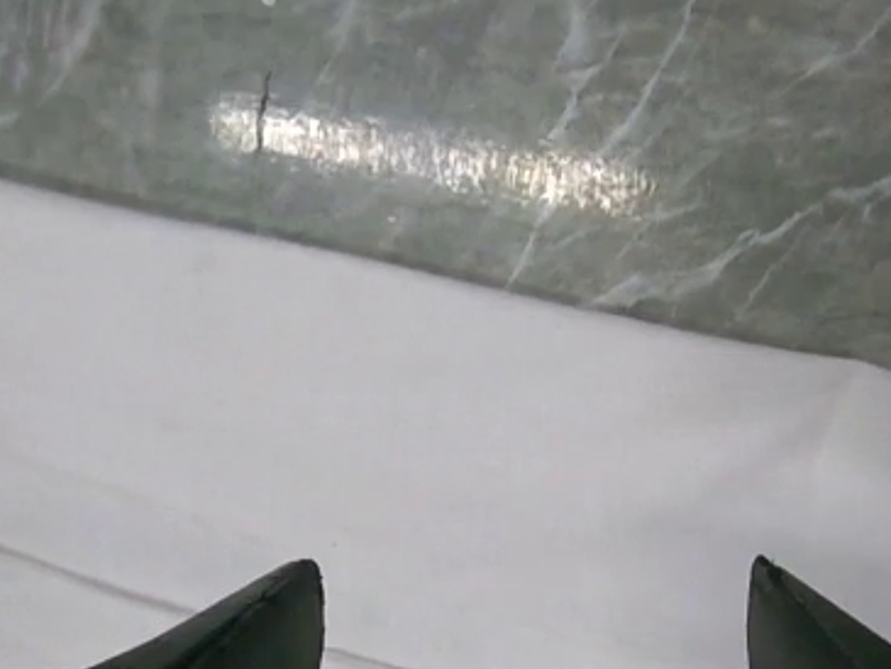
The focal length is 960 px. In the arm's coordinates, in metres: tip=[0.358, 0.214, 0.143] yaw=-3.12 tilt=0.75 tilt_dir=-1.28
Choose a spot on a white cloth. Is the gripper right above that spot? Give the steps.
White cloth: pixel (59, 421)
Where the gripper would land: (660, 461)
Error right in the image ≈ -0.198 m
Error up in the image ≈ 0.008 m
Image right, in the arm's axes = (cos(yaw), sin(yaw)) = (cos(-3.12), sin(-3.12)) = (-1.000, -0.022)
Image up, in the arm's axes = (-sin(yaw), cos(yaw)) = (0.022, -1.000)
Move = error right × image right + error up × image up = -0.198 × (-1.000, -0.022) + 0.008 × (0.022, -1.000) = (0.198, -0.004) m
Goal = tip + move = (0.358, 0.214) + (0.198, -0.004) = (0.556, 0.210) m
Length of the move = √(0.198² + (-0.004)²) = 0.198 m
Lined up (within 0.02 m)? 0.198 ≥ 0.02, so no
